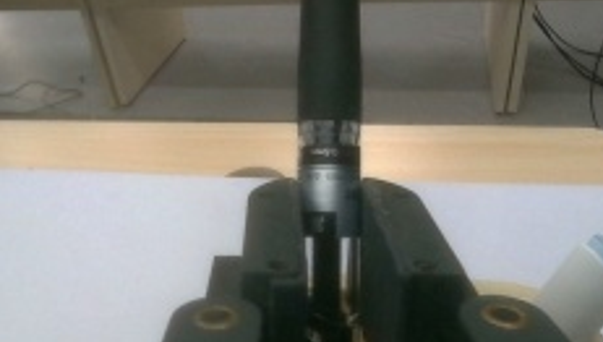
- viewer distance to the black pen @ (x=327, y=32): 9.0 centimetres
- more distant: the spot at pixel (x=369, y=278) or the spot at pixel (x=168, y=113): the spot at pixel (x=168, y=113)
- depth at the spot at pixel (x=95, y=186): 36.6 centimetres
